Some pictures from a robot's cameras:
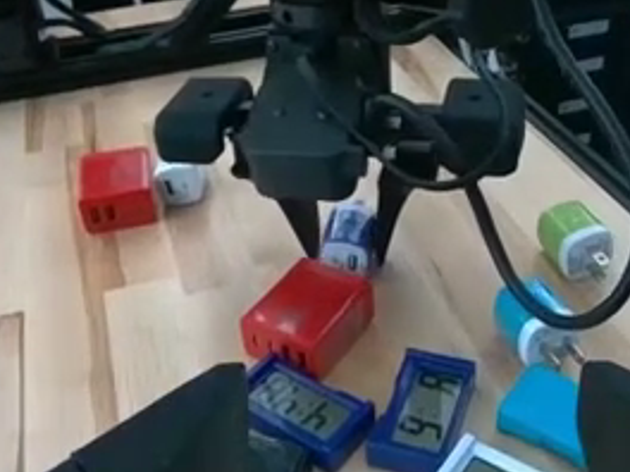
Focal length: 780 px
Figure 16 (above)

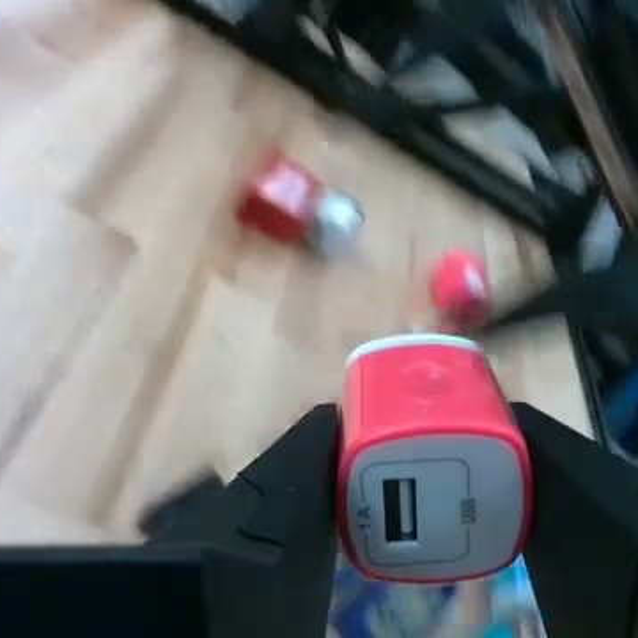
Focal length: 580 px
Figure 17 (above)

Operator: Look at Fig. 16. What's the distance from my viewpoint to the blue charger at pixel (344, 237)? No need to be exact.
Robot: 44cm, roughly.
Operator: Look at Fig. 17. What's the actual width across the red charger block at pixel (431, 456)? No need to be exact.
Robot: 3cm wide.
